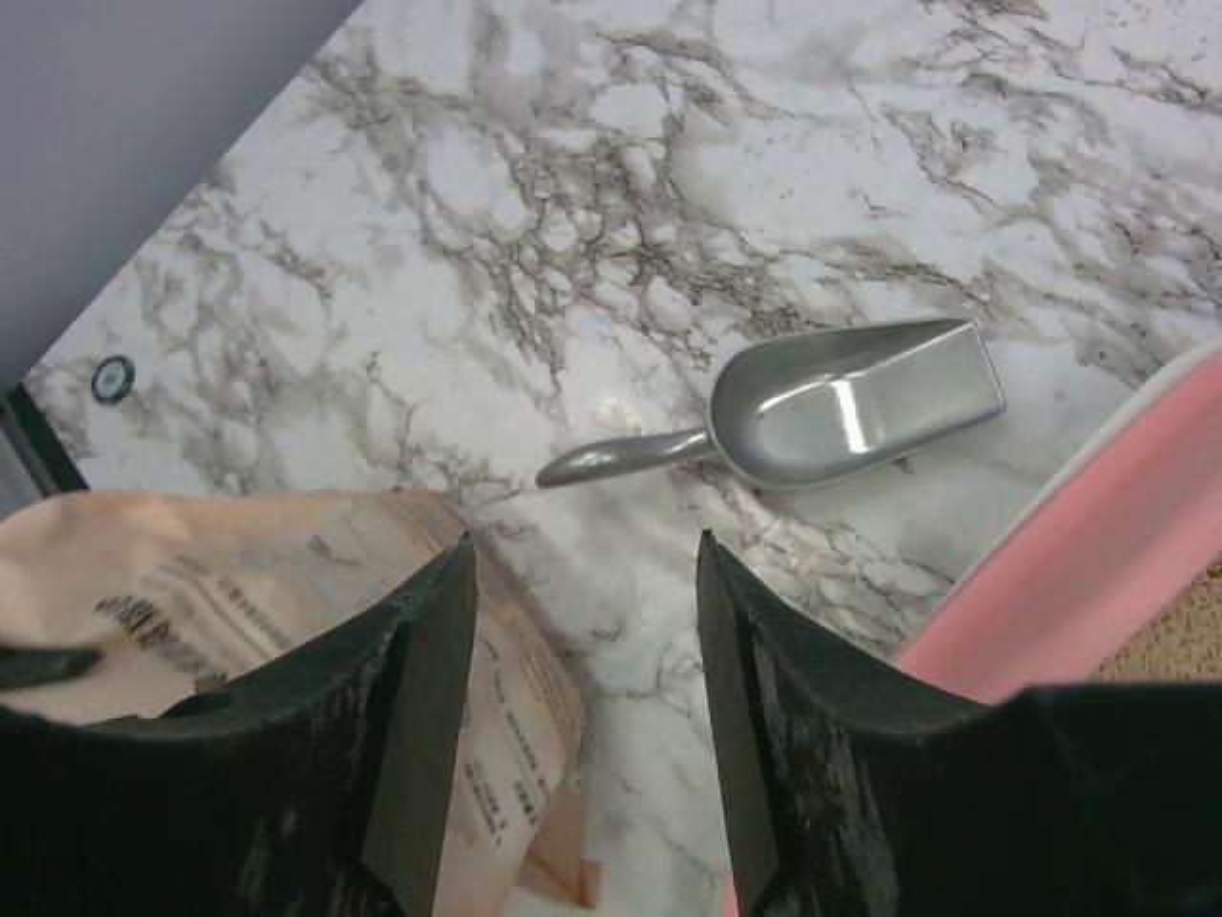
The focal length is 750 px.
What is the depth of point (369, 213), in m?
0.533
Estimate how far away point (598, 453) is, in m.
0.387
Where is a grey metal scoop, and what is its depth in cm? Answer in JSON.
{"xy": [812, 409], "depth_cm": 40.6}
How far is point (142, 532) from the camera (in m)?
0.294
